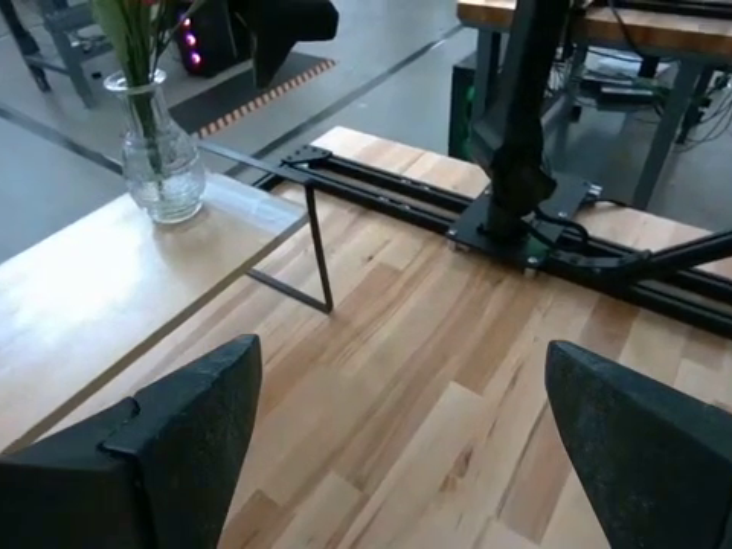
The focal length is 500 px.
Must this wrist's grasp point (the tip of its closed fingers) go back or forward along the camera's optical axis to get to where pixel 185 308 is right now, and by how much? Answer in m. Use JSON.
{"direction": "forward", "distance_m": 0.286}

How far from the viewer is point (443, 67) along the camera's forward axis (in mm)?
3254

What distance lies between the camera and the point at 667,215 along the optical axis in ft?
6.042

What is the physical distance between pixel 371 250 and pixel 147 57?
0.358 m

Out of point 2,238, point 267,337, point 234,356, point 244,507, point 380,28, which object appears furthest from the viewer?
point 380,28

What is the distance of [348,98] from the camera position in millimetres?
2982

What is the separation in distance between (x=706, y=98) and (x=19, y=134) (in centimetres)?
371.0

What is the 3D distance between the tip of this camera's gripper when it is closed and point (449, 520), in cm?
35.1

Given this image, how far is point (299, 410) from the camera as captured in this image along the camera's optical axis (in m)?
0.489

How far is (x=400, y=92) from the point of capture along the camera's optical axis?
3.012 metres

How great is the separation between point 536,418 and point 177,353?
38.4cm

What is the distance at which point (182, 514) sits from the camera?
2.80 inches

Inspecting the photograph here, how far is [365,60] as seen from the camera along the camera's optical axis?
342.2 cm

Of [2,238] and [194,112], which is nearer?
[2,238]

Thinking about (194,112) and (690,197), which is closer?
(690,197)

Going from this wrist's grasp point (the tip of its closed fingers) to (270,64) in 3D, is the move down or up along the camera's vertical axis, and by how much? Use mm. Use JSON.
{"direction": "up", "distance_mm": 201}

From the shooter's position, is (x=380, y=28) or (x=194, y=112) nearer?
(x=194, y=112)

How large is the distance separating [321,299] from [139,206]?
0.752 ft

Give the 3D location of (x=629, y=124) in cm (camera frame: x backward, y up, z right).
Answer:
(-234.7, 71.8, 125.6)

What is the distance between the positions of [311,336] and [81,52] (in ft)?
10.811

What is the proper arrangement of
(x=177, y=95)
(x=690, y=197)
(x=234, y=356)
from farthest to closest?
(x=177, y=95) → (x=690, y=197) → (x=234, y=356)

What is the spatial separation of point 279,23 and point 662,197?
1997 millimetres

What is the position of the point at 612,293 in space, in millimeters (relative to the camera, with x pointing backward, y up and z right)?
(-571, -22, 286)

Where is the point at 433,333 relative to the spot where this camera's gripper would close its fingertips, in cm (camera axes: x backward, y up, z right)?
(-44.2, -4.5, 6.5)

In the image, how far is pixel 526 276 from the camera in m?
0.606

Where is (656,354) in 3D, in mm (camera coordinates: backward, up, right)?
(-510, -83, 302)

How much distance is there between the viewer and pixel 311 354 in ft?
1.770
